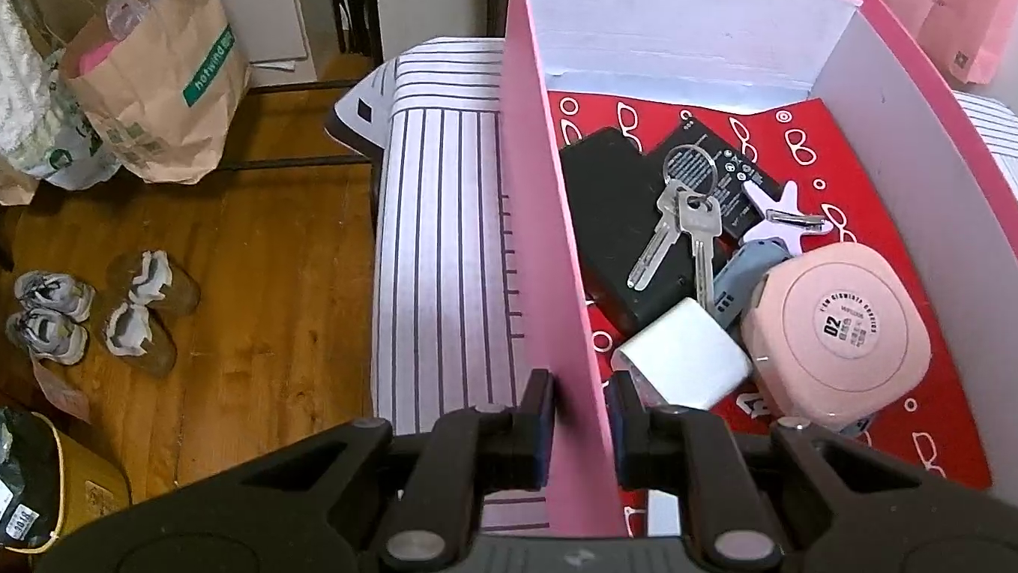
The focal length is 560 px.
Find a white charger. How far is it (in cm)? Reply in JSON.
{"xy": [682, 353], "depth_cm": 21.9}
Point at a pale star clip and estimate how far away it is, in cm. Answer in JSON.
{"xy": [779, 207], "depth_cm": 27.7}
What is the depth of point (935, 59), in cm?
83.6
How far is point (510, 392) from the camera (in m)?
0.230
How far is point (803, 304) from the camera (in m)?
0.210
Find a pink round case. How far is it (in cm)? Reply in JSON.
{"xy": [839, 338], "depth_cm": 20.2}
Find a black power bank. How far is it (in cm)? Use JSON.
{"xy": [622, 226], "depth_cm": 25.0}
